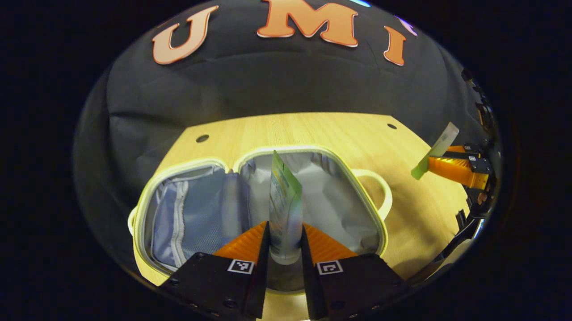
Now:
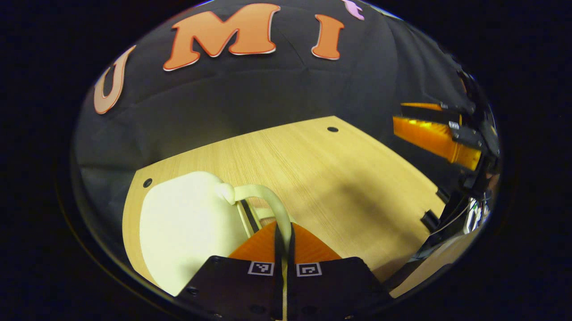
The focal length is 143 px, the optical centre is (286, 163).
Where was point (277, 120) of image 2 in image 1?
[347, 107]
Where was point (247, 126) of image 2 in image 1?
[319, 106]
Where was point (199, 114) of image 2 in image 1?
[276, 83]
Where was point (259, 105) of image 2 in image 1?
[335, 89]
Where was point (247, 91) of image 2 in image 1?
[328, 73]
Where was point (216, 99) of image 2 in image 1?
[298, 72]
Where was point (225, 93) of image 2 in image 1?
[307, 69]
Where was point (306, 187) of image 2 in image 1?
[377, 169]
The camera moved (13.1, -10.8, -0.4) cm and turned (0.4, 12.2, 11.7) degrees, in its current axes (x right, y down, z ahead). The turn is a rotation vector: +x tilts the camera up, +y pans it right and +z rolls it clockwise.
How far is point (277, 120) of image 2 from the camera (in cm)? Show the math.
In image 1: (347, 107)
Lens distortion: too large to triangulate
Estimated depth ≈ 62.3 cm
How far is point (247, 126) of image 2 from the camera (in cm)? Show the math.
In image 1: (319, 106)
Lens distortion: too large to triangulate
Estimated depth ≈ 58.6 cm
